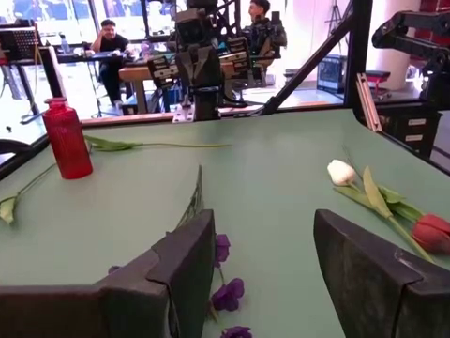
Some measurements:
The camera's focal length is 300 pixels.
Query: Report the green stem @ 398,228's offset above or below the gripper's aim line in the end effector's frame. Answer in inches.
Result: 4.9 down
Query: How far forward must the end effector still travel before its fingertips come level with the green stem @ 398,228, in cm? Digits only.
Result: 21.0
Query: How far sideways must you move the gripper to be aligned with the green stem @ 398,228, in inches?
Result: 7.0 right
